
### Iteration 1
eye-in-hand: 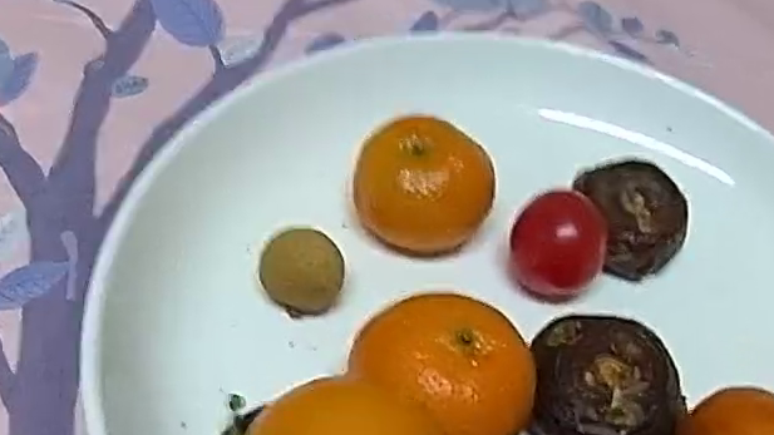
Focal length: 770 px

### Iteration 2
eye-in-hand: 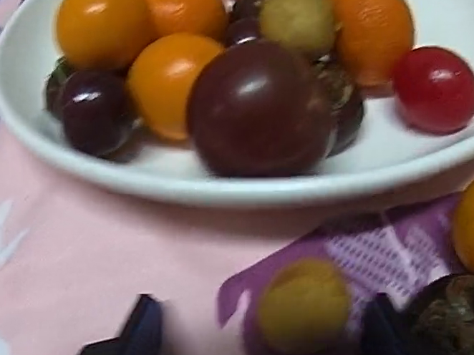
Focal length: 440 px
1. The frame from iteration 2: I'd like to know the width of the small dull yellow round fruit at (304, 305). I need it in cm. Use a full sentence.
For the small dull yellow round fruit at (304, 305), the width is 2.6 cm.
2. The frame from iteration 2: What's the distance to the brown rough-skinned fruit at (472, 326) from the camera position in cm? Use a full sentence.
The depth of the brown rough-skinned fruit at (472, 326) is 10.3 cm.
